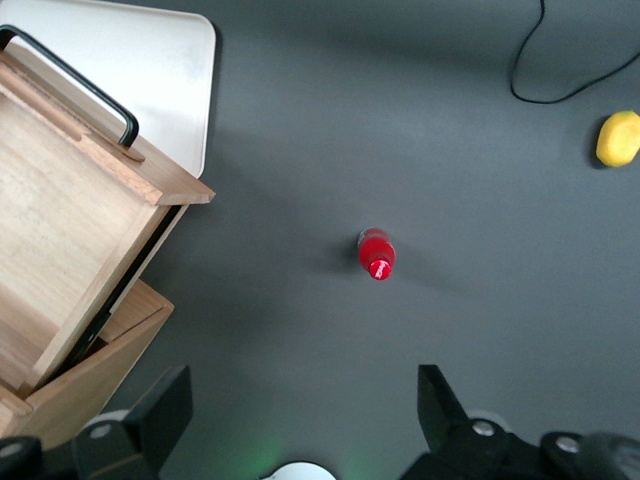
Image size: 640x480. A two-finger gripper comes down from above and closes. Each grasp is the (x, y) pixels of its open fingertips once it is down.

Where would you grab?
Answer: [[359, 270], [395, 250]]

